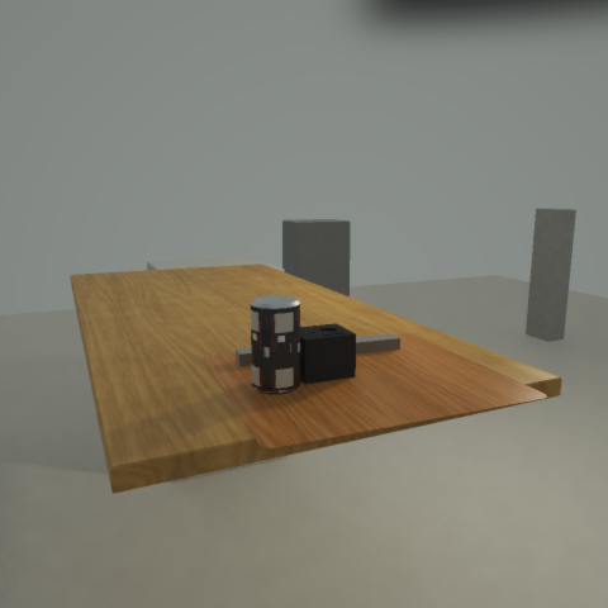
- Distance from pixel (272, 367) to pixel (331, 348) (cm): 9.7
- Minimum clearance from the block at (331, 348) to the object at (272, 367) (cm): 0.7
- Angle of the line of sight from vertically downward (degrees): 78
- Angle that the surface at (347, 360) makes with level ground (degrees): 90
